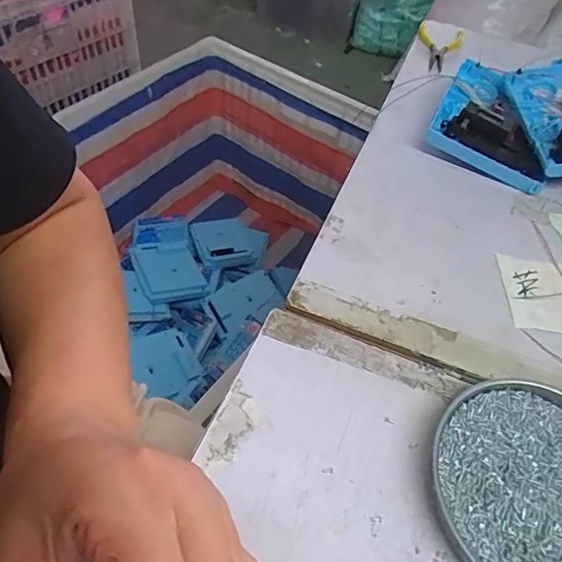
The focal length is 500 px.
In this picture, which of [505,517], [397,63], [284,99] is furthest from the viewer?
[397,63]

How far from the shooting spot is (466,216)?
47.7cm

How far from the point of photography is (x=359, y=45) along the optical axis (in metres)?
2.02

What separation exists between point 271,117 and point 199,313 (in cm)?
50.4

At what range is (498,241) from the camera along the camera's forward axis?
18.03 inches

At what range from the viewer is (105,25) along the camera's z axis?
148.0 centimetres

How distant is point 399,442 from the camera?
0.34 metres

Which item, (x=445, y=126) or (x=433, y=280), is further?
(x=445, y=126)

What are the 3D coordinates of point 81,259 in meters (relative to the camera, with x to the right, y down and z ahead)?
(-0.124, -0.014, 0.315)

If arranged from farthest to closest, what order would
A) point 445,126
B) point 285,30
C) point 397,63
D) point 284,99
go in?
point 285,30
point 397,63
point 284,99
point 445,126

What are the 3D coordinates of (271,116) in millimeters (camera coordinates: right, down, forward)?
(-22, -395, 1185)

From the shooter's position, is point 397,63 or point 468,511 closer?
point 468,511

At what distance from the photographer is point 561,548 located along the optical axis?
291mm

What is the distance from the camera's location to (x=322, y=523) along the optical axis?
1.002 feet

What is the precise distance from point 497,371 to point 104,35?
1.55 m

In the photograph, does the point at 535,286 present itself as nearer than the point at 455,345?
No

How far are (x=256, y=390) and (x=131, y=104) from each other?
3.038 ft

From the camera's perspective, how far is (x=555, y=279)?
16.88 inches

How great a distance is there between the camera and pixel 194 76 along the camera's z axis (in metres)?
1.11

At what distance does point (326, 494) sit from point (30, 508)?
20.1cm

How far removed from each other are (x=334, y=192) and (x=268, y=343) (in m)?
0.87

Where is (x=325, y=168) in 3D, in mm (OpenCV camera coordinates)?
(107, -268, 1173)

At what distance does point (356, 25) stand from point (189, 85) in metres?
1.18
